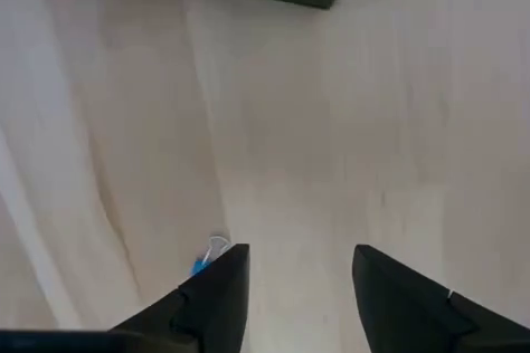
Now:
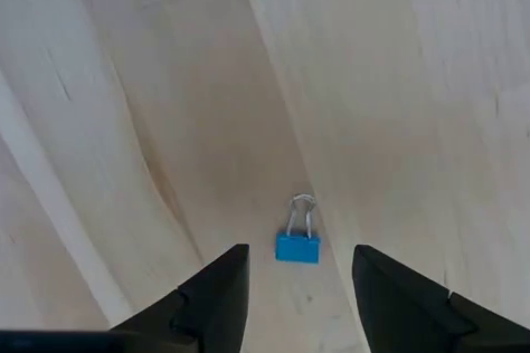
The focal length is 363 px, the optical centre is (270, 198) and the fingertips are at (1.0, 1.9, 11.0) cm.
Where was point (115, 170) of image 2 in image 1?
[72, 187]
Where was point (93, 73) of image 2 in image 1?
[64, 107]
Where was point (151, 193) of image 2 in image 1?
[98, 211]
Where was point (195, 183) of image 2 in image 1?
[136, 212]
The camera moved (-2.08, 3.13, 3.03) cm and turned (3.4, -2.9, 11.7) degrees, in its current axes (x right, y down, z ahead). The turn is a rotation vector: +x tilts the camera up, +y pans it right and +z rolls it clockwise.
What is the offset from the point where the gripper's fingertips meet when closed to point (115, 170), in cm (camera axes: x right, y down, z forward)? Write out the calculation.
In image 1: (72, 187)
Lens distortion: small
With the camera's turn undone = (72, 187) rotated by (-3.4, 2.9, -11.7) degrees = (99, 246)
Parallax in y = 246 - 170 = 76 px
Pixels from centre = 246 - 198 = 48 px
Depth = (focal length × move down - pixels from centre × move ahead) / parallax = (363 × 3.13 - 48 × 3.03) / 76 = (1136.19 - 145.44) / 76 = 990.75 / 76 = 13.0 cm
Right of the camera = (x - centre x) × depth / focal length = (115 - 270) × 13.0 / 363 = -5.6 cm
Down from the camera = (y - centre y) × depth / focal length = (170 - 198) × 13.0 / 363 = -1.0 cm
Offset = (right, down, depth) - fingertips = (-5.6, -1.0, 13.0) - (1.0, 1.9, 11.0) = (-6.6, -2.9, 2.0) cm
Between the fingers? no
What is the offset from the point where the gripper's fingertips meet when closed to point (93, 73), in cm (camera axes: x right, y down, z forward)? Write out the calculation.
In image 1: (64, 107)
Lens distortion: small
With the camera's turn undone = (64, 107) rotated by (-3.4, 2.9, -11.7) degrees = (78, 172)
Parallax in y = 172 - 73 = 99 px
Pixels from centre = 172 - 198 = -26 px
Depth = (focal length × move down - pixels from centre × move ahead) / parallax = (363 × 3.13 - (-26) × 3.03) / 99 = (1136.19 - (-78.78)) / 99 = 1214.97 / 99 = 12.3 cm
Right of the camera = (x - centre x) × depth / focal length = (93 - 270) × 12.3 / 363 = -6.0 cm
Down from the camera = (y - centre y) × depth / focal length = (73 - 198) × 12.3 / 363 = -4.2 cm
Offset = (right, down, depth) - fingertips = (-6.0, -4.2, 12.3) - (1.0, 1.9, 11.0) = (-7.0, -6.1, 1.3) cm
Between the fingers? no
